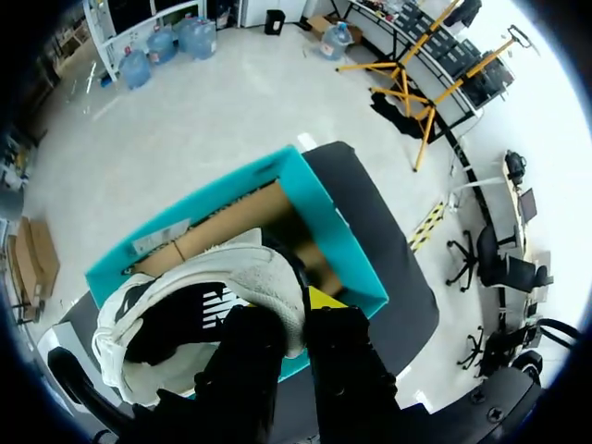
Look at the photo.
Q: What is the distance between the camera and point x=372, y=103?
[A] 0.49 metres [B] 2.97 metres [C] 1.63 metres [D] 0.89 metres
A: [C]
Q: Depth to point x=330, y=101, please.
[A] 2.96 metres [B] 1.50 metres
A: [B]
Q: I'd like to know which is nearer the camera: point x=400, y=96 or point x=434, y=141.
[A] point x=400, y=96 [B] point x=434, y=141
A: [A]
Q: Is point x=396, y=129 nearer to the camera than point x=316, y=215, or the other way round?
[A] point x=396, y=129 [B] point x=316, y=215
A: [B]
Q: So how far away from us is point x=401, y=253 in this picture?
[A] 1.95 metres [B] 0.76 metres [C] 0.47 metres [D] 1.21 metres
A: [C]
